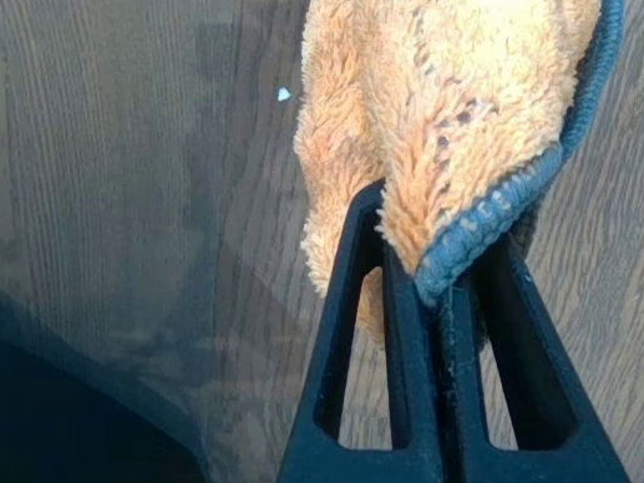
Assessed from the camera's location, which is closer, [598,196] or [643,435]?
[598,196]

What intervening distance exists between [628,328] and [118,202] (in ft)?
1.07

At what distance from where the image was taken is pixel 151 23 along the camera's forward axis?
0.43 meters

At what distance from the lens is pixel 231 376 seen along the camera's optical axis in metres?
0.55

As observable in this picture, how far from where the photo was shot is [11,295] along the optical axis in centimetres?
53.7

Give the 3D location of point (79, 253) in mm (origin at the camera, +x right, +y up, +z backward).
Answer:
(-154, -6, -514)

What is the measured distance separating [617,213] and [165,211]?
27.0cm

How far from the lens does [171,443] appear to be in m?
0.57

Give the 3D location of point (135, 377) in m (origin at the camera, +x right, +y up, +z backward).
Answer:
(-0.129, -0.092, -0.560)

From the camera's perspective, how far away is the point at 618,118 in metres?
0.43

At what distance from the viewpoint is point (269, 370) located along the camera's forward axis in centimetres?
54.7

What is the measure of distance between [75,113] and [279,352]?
0.657 ft

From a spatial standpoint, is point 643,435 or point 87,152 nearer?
point 87,152

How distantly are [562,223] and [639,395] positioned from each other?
144mm

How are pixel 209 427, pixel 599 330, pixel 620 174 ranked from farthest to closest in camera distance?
1. pixel 209 427
2. pixel 599 330
3. pixel 620 174

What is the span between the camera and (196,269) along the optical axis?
20.13 inches

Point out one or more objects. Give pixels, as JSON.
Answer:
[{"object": "mustard-orange cloth", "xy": [452, 14]}]

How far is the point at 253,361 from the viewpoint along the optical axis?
543 millimetres
